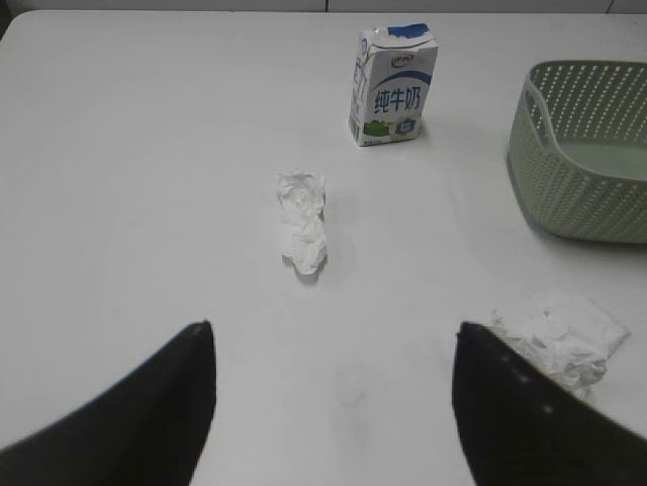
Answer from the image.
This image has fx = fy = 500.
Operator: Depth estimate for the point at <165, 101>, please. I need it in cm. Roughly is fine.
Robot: 52
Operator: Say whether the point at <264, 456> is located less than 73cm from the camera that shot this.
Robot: Yes.
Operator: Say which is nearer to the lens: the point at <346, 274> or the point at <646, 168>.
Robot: point at <346, 274>
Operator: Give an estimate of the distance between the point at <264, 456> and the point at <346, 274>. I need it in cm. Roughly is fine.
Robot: 14
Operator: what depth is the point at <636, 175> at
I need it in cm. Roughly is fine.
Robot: 48
